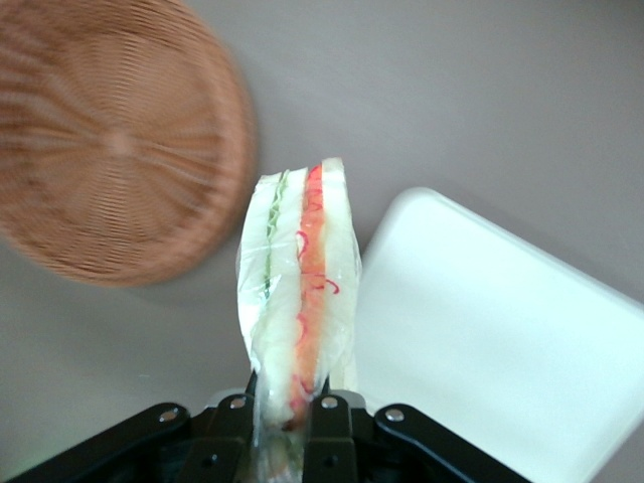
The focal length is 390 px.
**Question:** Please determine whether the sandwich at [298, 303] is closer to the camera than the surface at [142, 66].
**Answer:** Yes

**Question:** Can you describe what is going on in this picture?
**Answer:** A black gripper is holding a wedge-shaped sandwich in clear wrapping above a plain surface. A round woven basket is at the upper left, and a flat rectangular tray with rounded corners is on the right.

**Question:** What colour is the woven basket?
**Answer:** The woven basket is brown.

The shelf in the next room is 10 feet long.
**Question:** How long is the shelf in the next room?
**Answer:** 10 feet

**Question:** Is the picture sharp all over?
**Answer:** No, the picture looks somewhat blurry, most noticeably around the basket.

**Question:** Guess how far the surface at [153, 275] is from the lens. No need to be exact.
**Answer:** 40 centimetres

